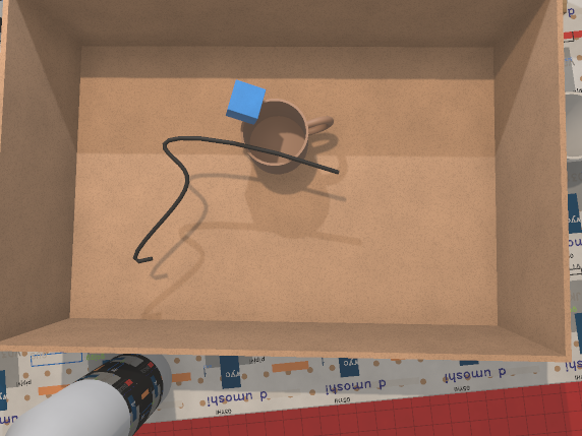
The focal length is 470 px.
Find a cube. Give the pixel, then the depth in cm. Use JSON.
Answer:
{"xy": [245, 102], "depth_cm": 54.7}

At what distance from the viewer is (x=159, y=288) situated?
0.657m

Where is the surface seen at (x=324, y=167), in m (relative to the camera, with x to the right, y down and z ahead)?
(0.041, -0.063, 0.580)

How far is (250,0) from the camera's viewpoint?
21.20 inches

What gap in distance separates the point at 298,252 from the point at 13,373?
430 millimetres

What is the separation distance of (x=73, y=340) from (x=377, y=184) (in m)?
0.423

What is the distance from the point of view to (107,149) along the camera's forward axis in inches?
26.31

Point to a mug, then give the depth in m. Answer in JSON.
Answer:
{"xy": [281, 134], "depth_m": 0.658}

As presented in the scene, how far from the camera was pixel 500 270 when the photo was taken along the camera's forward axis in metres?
0.634

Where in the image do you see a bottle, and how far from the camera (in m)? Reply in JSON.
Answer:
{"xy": [74, 435], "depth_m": 0.410}

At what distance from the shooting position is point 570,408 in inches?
60.01

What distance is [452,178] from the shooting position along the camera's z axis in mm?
653

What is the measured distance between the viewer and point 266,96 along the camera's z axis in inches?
26.19

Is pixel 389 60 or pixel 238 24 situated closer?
pixel 238 24

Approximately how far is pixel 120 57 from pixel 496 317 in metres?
0.640

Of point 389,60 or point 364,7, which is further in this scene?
point 389,60

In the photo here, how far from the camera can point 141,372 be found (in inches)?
22.54

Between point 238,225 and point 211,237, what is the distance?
1.65 inches

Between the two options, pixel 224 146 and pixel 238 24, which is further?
pixel 224 146

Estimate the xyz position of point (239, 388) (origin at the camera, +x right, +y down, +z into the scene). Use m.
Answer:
(-0.070, 0.234, 0.651)
